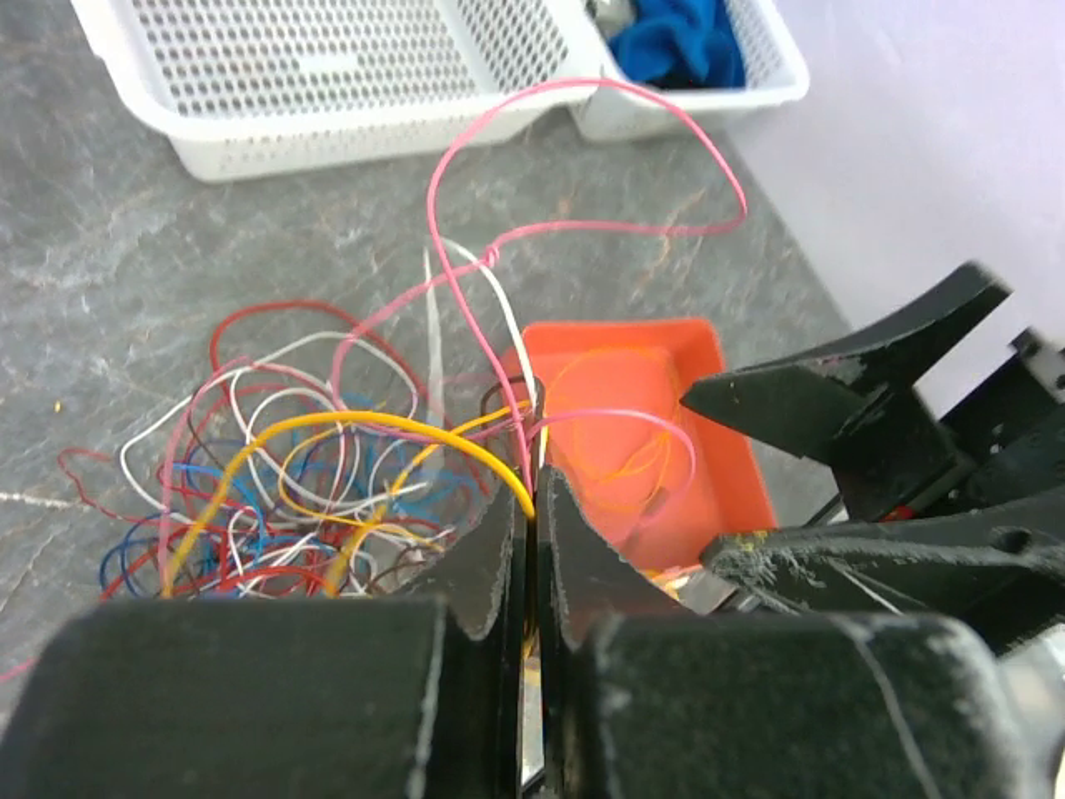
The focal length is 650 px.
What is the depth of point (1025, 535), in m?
0.173
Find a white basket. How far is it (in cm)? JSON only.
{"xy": [260, 87], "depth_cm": 50.3}
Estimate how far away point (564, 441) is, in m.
0.522
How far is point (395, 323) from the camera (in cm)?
49.4
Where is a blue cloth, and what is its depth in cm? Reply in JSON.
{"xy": [678, 42], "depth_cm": 59.5}
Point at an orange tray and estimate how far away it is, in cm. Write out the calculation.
Position in the image: (623, 465)
Edge pixels: (608, 323), (685, 564)
Size in the image = √((685 − 608)² + (564 − 323)²) = 253 px
Physical size ≈ 20.7 cm
Distance = focal length × physical size ÷ size in the image = 650 × 20.7 ÷ 253 = 53.2 cm
